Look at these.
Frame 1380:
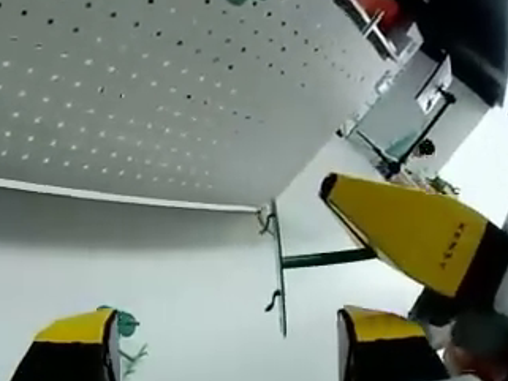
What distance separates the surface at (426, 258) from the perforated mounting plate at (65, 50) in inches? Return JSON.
{"estimate_in": 12.1}
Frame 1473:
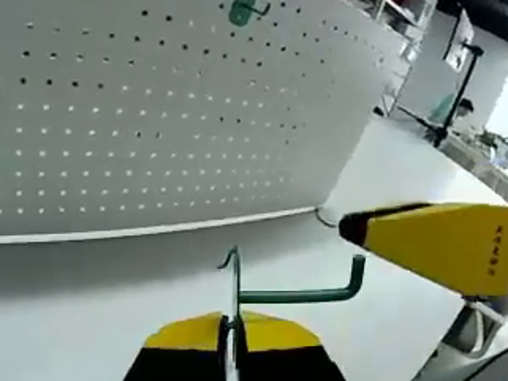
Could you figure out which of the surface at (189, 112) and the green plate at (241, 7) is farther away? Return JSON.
{"estimate": "surface at (189, 112)"}
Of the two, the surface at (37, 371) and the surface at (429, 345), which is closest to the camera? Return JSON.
{"estimate": "surface at (37, 371)"}
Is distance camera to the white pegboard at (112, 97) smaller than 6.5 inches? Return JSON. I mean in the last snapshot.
{"estimate": false}
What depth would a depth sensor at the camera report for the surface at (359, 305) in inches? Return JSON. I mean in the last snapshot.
{"estimate_in": 18.9}
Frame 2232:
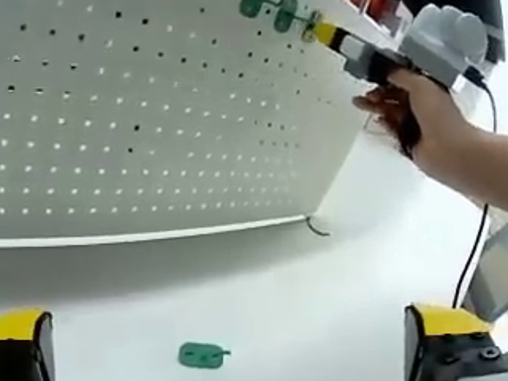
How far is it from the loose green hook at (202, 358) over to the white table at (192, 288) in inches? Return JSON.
{"estimate_in": 4.0}
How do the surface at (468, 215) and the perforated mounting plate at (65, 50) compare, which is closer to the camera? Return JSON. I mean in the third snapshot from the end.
{"estimate": "surface at (468, 215)"}
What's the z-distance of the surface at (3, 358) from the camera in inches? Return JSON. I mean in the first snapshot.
{"estimate_in": 7.7}
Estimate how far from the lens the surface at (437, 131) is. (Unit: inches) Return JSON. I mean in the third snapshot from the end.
{"estimate_in": 192.5}
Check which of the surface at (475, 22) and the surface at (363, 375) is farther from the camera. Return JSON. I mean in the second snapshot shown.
{"estimate": "surface at (475, 22)"}
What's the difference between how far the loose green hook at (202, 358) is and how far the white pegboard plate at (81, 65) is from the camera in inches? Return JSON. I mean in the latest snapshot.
{"estimate_in": 2.1}
